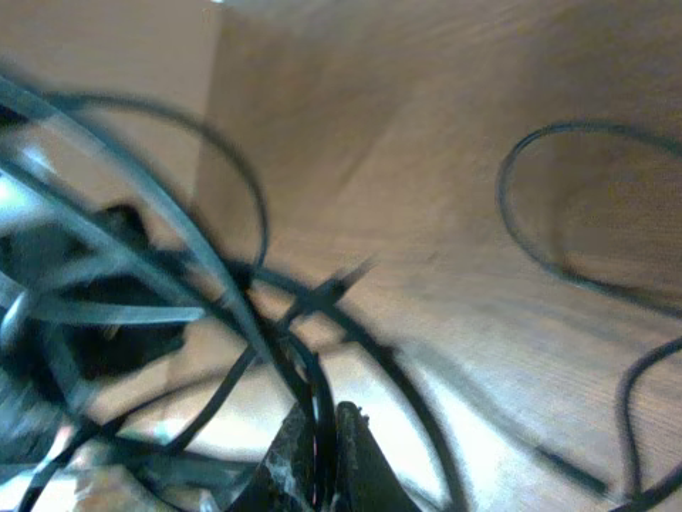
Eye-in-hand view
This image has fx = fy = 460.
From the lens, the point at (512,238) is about 26cm away.
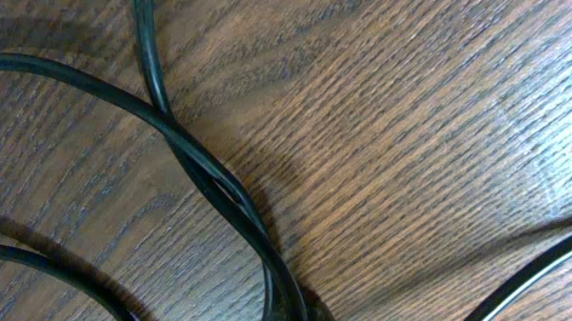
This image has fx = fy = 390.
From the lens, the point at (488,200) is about 8cm away.
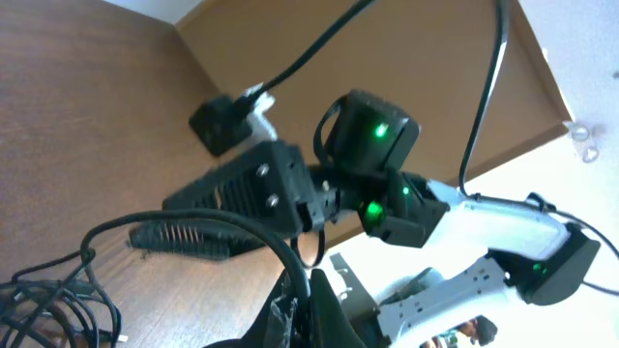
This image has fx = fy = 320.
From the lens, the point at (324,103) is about 92cm away.
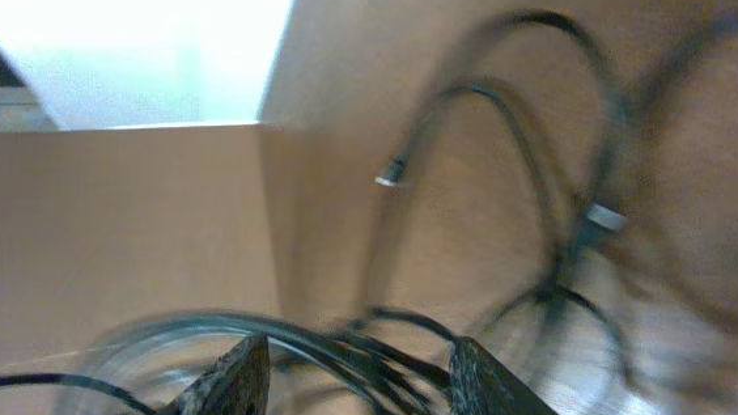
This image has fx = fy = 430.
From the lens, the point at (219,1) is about 53cm away.
